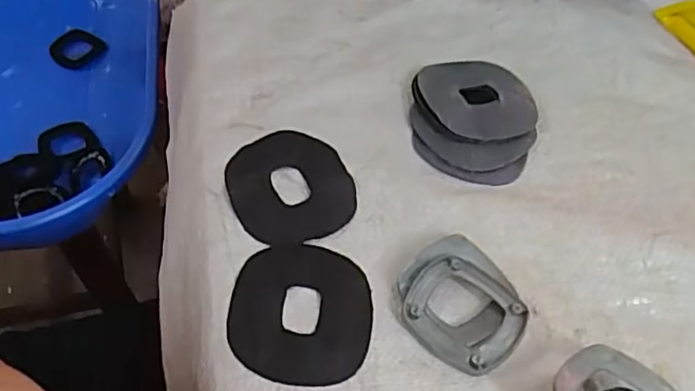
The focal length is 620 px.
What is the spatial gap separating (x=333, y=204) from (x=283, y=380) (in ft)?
0.38

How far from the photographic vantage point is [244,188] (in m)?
0.38

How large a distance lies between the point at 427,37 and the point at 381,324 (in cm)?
25.0

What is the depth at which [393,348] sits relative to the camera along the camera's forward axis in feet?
1.12

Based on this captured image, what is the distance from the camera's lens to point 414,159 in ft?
1.40

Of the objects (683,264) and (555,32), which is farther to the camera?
(555,32)

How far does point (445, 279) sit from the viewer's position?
0.36 meters

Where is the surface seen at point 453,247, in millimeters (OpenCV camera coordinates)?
(61, 31, 374)

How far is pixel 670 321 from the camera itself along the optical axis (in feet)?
1.24

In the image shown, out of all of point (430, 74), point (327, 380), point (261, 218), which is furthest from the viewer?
point (430, 74)

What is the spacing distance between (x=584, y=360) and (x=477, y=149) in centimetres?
15.3

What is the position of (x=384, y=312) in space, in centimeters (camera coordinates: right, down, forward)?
(2.0, 6.6, 35.6)

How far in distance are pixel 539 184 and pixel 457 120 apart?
6.9 centimetres

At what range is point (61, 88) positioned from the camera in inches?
29.50

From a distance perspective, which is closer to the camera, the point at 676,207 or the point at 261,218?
the point at 261,218

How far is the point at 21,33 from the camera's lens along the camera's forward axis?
80.4cm

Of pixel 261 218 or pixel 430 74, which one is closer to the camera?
pixel 261 218

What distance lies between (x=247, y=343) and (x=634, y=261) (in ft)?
0.77

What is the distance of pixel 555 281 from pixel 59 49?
0.67 meters

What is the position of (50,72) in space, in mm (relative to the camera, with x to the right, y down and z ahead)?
(-379, -156, 759)

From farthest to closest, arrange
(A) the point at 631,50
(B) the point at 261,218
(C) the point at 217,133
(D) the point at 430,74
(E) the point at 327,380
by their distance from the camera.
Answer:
(A) the point at 631,50
(D) the point at 430,74
(C) the point at 217,133
(B) the point at 261,218
(E) the point at 327,380

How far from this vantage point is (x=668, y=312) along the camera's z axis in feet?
1.24

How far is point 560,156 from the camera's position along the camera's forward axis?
0.44 meters
